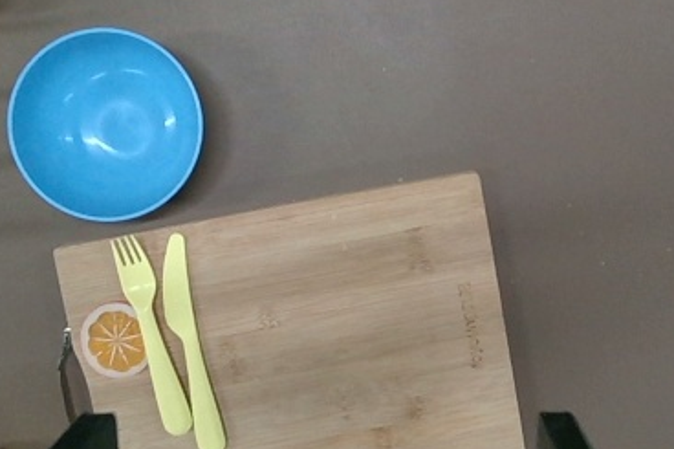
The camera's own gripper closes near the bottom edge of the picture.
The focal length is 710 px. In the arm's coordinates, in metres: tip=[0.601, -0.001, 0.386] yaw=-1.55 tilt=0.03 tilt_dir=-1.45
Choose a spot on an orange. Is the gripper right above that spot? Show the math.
Orange: pixel (108, 339)
Spot straight below the gripper: (346, 200)
Error right in the picture ~ -0.183 m
Error up in the picture ~ -0.101 m
Picture right, in the arm's axes = (cos(yaw), sin(yaw)) = (cos(-1.55), sin(-1.55)) = (0.021, -1.000)
Picture up, in the arm's axes = (-sin(yaw), cos(yaw)) = (1.000, 0.021)
Move = error right * picture right + error up * picture up = -0.183 * (0.021, -1.000) + (-0.101) * (1.000, 0.021) = (-0.105, 0.181) m
Target = tip + move = (0.601, -0.001) + (-0.105, 0.181) = (0.496, 0.180) m
Distance to move = sqrt((-0.105)**2 + 0.181**2) = 0.209 m
Lined up (within 0.02 m)? 0.209 >= 0.02, so no
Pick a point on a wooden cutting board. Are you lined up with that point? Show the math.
Wooden cutting board: pixel (350, 308)
Spot straight below the gripper: (346, 200)
Error right in the picture ~ 0.001 m
Error up in the picture ~ -0.084 m
Picture right, in the arm's axes = (cos(yaw), sin(yaw)) = (cos(-1.55), sin(-1.55)) = (0.021, -1.000)
Picture up, in the arm's axes = (-sin(yaw), cos(yaw)) = (1.000, 0.021)
Move = error right * picture right + error up * picture up = 0.001 * (0.021, -1.000) + (-0.084) * (1.000, 0.021) = (-0.084, -0.003) m
Target = tip + move = (0.601, -0.001) + (-0.084, -0.003) = (0.517, -0.004) m
Distance to move = sqrt((-0.084)**2 + (-0.003)**2) = 0.084 m
Lined up (within 0.02 m)? 0.084 >= 0.02, so no
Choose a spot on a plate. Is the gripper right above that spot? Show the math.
Plate: pixel (105, 125)
Spot straight below the gripper: (346, 200)
Error right in the picture ~ -0.180 m
Error up in the picture ~ 0.061 m
Picture right, in the arm's axes = (cos(yaw), sin(yaw)) = (cos(-1.55), sin(-1.55)) = (0.021, -1.000)
Picture up, in the arm's axes = (-sin(yaw), cos(yaw)) = (1.000, 0.021)
Move = error right * picture right + error up * picture up = -0.180 * (0.021, -1.000) + 0.061 * (1.000, 0.021) = (0.057, 0.181) m
Target = tip + move = (0.601, -0.001) + (0.057, 0.181) = (0.658, 0.180) m
Distance to move = sqrt(0.057**2 + 0.181**2) = 0.190 m
Lined up (within 0.02 m)? 0.190 >= 0.02, so no
